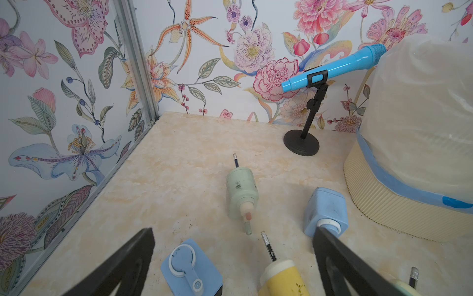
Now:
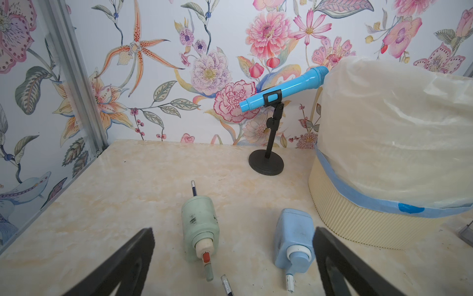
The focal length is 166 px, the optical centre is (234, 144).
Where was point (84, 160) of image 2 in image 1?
[141, 128]
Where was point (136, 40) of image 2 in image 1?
[186, 18]
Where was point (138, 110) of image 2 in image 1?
[184, 86]
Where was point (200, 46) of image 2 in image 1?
[246, 23]
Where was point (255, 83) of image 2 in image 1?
[298, 61]
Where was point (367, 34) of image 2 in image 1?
[446, 2]
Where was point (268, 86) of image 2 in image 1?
[312, 65]
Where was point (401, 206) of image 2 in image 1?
[445, 199]
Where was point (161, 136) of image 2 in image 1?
[203, 111]
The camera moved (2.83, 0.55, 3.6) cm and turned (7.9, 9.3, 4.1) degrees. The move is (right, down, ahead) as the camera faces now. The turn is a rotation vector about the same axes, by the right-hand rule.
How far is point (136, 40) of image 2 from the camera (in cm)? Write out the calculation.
Same point in image 1: (186, 18)
Lens distortion: small, but non-square pixels can throw off triangulation
Depth by eye ≈ 43.4 cm
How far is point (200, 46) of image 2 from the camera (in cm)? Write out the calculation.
Same point in image 1: (246, 23)
Lens distortion: small, but non-square pixels can throw off triangulation
Depth by eye ≈ 45.3 cm
